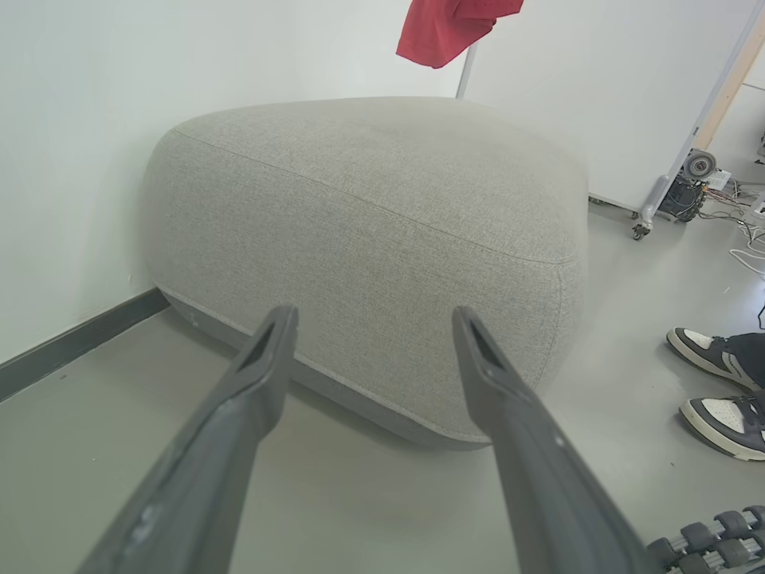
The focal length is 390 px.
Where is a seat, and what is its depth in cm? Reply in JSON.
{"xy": [369, 200], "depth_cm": 39.2}
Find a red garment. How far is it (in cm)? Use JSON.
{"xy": [449, 28], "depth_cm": 39.5}
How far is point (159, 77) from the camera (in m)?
0.491
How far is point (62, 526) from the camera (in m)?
0.379
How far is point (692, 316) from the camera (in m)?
1.059
